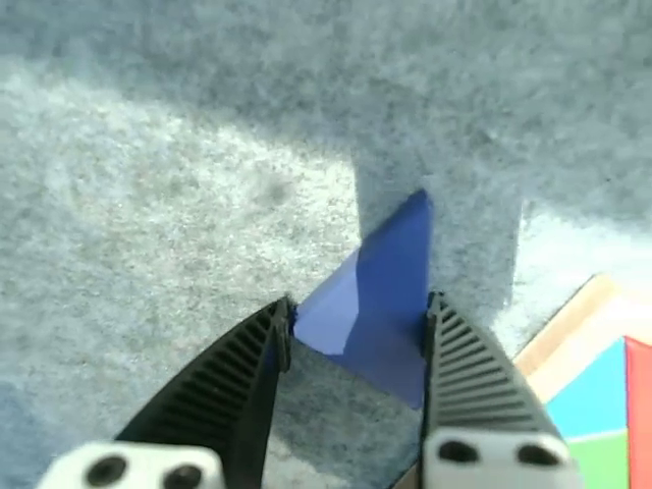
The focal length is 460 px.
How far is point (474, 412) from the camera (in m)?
0.082
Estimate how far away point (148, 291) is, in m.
0.119
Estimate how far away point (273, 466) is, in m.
0.155
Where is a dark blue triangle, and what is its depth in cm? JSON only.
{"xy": [376, 302], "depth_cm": 10.9}
